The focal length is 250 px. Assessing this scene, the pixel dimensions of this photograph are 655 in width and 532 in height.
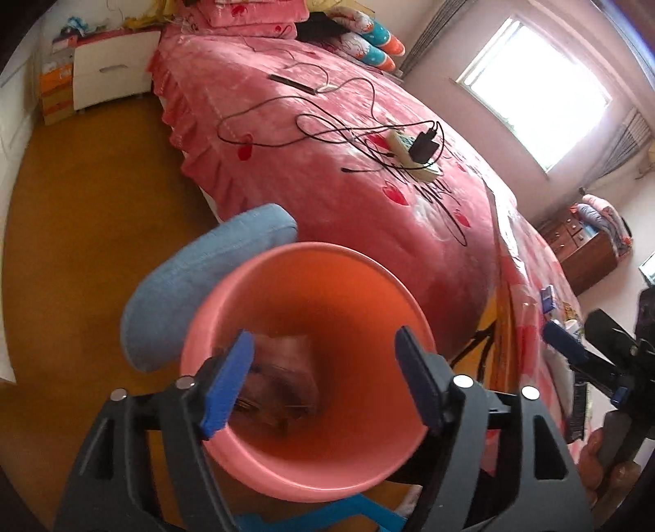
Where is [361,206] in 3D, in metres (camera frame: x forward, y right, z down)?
(0.354, 0.054, -0.089)

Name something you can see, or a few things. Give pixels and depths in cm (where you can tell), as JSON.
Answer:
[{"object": "bed", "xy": [327, 176], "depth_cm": 36.9}, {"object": "power strip", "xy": [428, 173], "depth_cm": 51.7}, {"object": "white nightstand", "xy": [117, 75]}, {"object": "window", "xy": [536, 91]}]

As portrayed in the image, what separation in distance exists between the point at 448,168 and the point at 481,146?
213.9 centimetres

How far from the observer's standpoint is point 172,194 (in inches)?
29.61

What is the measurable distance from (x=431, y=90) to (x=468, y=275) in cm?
285.2

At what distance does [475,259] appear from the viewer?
1.372ft

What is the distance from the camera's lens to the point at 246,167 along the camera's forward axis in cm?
44.3

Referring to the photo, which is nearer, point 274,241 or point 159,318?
point 159,318

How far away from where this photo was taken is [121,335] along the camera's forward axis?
15.5 cm

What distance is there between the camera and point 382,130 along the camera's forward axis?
60.3 centimetres

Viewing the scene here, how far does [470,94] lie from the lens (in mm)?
1876

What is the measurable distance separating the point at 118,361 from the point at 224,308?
1.933 feet

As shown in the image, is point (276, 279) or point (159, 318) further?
point (276, 279)

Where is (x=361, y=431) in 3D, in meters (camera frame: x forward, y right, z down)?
(0.230, 0.041, 0.179)

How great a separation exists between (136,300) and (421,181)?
569 mm

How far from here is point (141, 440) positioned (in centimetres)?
5.1

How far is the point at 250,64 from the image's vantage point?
0.550m

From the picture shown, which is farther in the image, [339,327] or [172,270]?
[339,327]
